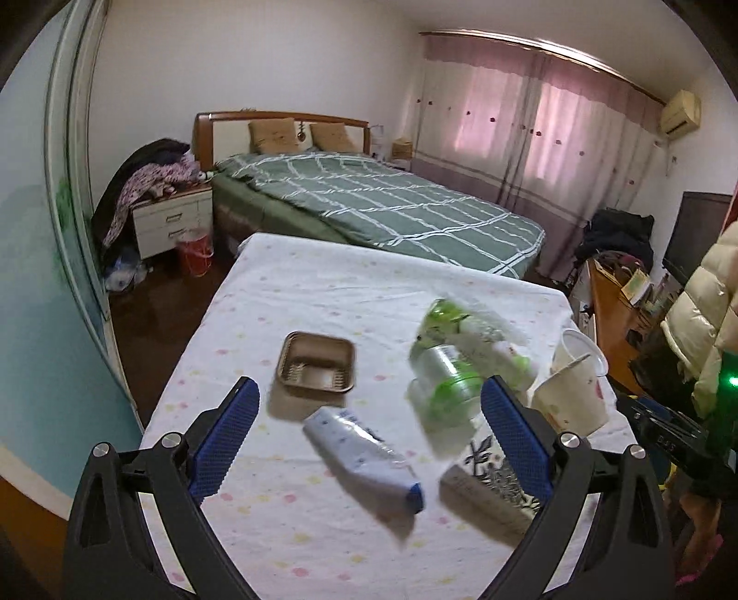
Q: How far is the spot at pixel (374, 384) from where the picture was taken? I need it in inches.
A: 11.2 in
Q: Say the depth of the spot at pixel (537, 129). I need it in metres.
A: 2.210 m
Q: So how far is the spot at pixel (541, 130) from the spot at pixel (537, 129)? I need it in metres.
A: 0.043 m
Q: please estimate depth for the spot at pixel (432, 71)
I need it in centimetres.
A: 262.1 cm
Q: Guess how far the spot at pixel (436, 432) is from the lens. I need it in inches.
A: 9.7 in
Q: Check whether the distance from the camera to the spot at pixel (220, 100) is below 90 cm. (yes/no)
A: no
